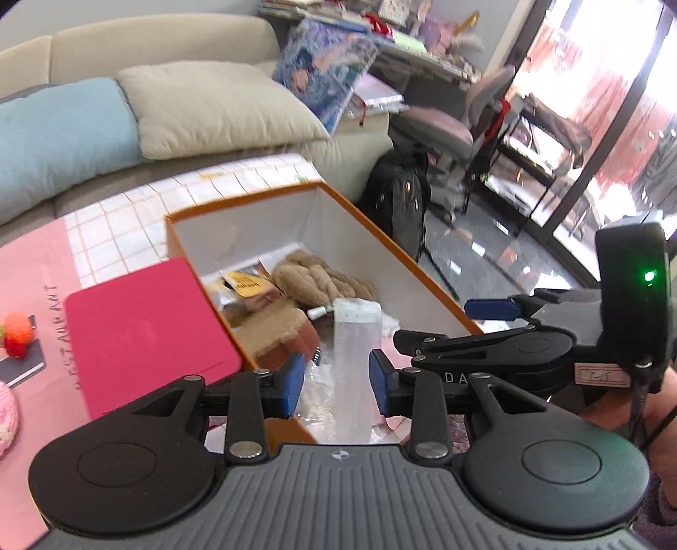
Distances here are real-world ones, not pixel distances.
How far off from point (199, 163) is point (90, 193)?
0.745ft

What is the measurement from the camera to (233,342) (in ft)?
0.708

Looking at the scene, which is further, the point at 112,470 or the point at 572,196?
the point at 572,196

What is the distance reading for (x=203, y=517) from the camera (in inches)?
1.54

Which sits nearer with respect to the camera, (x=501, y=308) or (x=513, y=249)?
(x=501, y=308)

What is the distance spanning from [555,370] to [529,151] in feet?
6.628

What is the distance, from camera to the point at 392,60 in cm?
110.9

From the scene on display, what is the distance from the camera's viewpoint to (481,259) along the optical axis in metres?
1.419

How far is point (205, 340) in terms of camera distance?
0.205m

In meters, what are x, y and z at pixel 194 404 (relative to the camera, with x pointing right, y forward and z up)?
(-0.041, 0.077, -0.034)

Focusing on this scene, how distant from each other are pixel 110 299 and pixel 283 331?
0.141 meters

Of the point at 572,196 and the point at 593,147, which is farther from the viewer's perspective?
the point at 572,196

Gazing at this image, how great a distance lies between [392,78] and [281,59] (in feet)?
3.248

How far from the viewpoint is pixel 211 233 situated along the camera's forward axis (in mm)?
333

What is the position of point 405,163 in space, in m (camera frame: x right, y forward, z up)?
(0.218, 0.987, 0.397)

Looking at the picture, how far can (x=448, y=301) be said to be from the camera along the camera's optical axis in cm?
32.5

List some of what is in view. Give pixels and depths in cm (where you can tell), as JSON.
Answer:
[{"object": "knitted strawberry toy", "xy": [17, 334]}, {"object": "red lid", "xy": [144, 330], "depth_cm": 19.1}, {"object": "orange-rimmed white box", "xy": [360, 212]}, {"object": "clear zip bag", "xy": [353, 364]}, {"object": "brown fuzzy block", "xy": [275, 334], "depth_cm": 24.2}]

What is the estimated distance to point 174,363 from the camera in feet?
0.612
